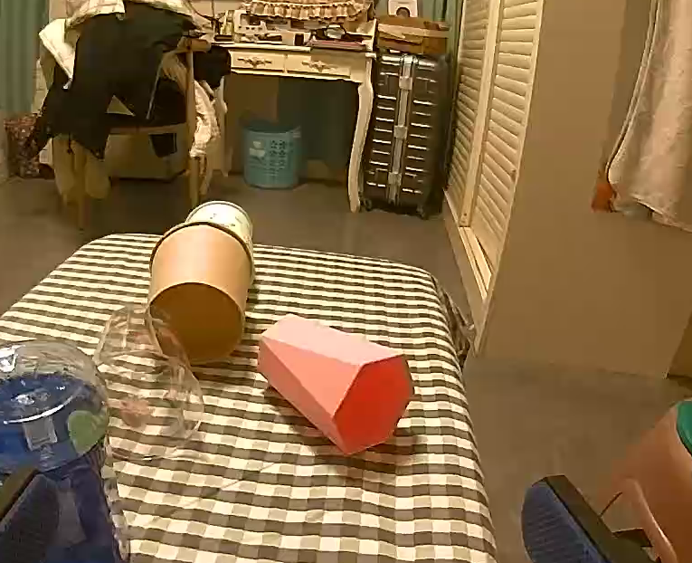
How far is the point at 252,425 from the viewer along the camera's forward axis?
14.05 inches

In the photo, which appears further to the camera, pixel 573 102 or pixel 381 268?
pixel 573 102

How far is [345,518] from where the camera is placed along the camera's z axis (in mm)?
286

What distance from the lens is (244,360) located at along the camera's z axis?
42.7cm

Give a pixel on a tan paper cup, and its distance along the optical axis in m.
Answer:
(201,286), 0.386 m

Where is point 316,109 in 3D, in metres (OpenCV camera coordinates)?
(-0.138, -0.854, 2.685)

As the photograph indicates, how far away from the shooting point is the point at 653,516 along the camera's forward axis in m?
0.459

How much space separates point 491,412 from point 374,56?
161.8 centimetres

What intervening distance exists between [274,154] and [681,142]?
1.903 metres

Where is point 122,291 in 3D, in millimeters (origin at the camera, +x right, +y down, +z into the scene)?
(-214, 9, 506)

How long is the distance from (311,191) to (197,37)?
1059 mm

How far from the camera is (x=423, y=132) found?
7.829 feet

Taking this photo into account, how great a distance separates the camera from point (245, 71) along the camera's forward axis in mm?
2312

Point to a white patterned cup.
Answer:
(223, 220)

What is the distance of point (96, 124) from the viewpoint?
5.549ft

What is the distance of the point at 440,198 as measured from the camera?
261.3 cm

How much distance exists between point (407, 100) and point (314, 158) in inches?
26.05

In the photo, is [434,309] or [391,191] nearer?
[434,309]

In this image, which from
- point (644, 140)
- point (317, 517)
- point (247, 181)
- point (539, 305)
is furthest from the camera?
point (247, 181)

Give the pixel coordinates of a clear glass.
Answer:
(149, 381)

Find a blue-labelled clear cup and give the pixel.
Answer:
(45,458)

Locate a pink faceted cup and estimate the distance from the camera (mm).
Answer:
[339, 381], 320 mm
